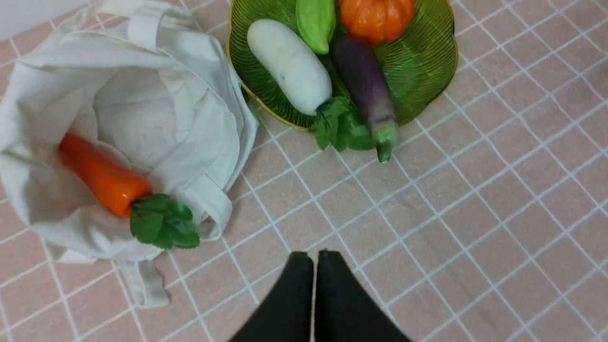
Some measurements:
i need the depth for the spot at pixel 61,15
Reply in plain English. -> Its depth is about 49.6 cm.
How far from the spot at pixel 33,282 is the spot at pixel 373,204? Reply in plain English. -> They're about 31.7 cm apart.
Find the distance between the spot at pixel 217,178 and the camera. Reply in plain English. -> 39.2 cm, roughly.
How much is the distance from the spot at pixel 394,168 to the spot at pixel 61,15? Reply in plain English. -> They're about 41.6 cm apart.
how far is it the spot at pixel 381,200 to the spot at pixel 257,251
Reply in plain English. -> Straight line: 12.9 cm.
